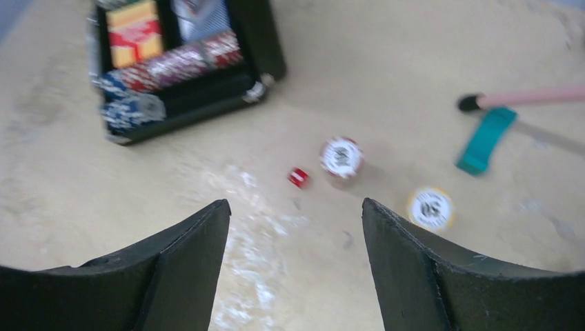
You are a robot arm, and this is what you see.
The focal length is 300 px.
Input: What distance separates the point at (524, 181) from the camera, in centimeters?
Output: 31.5 centimeters
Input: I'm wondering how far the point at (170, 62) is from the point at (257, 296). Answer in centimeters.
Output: 29.7 centimeters
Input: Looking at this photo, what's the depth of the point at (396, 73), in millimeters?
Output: 366 millimeters
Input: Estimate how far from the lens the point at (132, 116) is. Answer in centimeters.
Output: 36.0 centimeters
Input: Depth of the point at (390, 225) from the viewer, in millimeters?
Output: 109 millimeters
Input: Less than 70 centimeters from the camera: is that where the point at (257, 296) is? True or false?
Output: true
